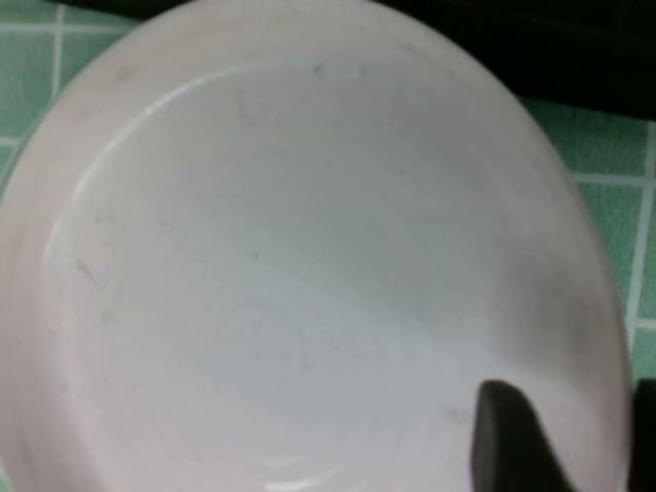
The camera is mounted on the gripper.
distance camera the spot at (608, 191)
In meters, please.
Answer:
0.191
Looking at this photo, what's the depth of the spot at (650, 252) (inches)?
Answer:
7.5
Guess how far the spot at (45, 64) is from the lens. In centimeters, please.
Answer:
23.2
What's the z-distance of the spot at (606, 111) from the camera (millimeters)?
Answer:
187
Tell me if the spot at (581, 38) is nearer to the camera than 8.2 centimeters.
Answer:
no
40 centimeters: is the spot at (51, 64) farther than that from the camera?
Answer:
no
